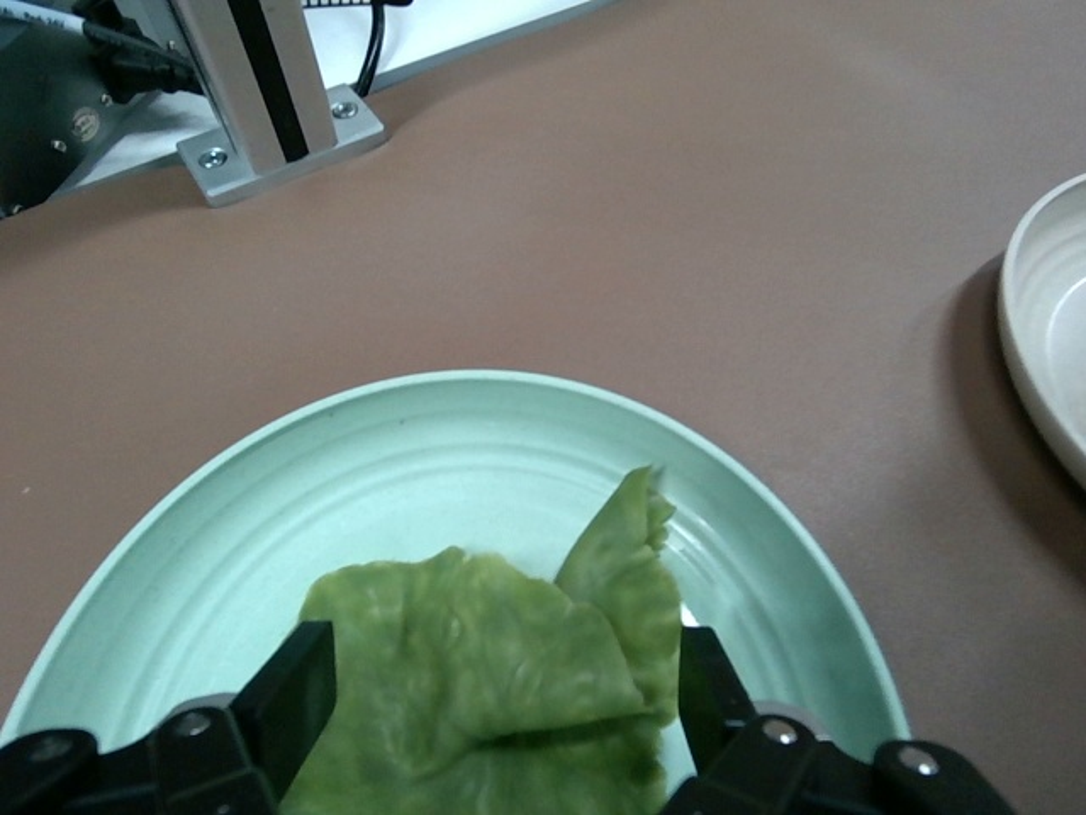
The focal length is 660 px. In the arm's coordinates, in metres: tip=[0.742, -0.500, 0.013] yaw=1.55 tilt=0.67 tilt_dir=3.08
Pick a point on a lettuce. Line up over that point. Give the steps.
Lettuce: pixel (492, 678)
Where the gripper would land: (507, 663)
Offset right in the image ~ -0.003 m
Offset up in the image ~ -0.005 m
Image right, in the arm's axes = (cos(yaw), sin(yaw)) = (cos(1.55), sin(1.55)) = (0.021, 1.000)
Image up, in the arm's axes = (-sin(yaw), cos(yaw)) = (-1.000, 0.021)
Move = offset right * image right + offset up * image up = -0.003 * (0.021, 1.000) + (-0.005) * (-1.000, 0.021) = (0.005, -0.003) m
New position = tip + move = (0.742, -0.500) + (0.005, -0.003) = (0.747, -0.503) m
Distance to move = sqrt(0.005**2 + (-0.003)**2) = 0.006 m
Lined up before the move (within 0.02 m)? 0.006 < 0.02, so yes
